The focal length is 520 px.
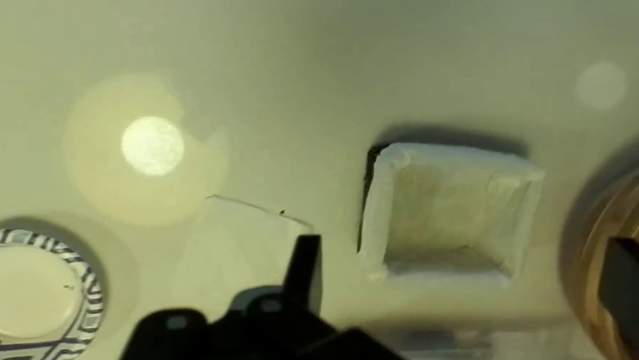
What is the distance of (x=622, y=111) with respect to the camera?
64.1 cm

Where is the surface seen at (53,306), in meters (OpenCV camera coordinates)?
(-0.265, 0.127, 0.543)

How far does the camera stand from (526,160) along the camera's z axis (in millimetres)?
588

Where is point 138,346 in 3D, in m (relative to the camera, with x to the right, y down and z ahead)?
(-0.034, 0.032, 0.101)

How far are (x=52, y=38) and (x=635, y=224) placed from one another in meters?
0.63

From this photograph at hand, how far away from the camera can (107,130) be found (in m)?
0.53

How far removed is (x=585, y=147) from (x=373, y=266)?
1.082 ft

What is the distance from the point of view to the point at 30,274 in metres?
0.53

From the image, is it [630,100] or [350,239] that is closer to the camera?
[350,239]

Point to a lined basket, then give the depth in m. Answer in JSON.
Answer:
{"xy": [452, 217], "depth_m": 0.616}

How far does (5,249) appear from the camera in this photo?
0.52m

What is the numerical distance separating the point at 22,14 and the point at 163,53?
0.12 metres

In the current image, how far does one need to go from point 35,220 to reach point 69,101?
4.75 inches

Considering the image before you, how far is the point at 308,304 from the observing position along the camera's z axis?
12.6 centimetres

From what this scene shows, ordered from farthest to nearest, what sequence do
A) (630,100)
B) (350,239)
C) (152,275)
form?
1. (630,100)
2. (350,239)
3. (152,275)

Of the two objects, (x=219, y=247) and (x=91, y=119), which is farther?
(x=219, y=247)

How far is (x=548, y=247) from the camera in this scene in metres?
0.66

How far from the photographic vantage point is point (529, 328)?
0.68 m
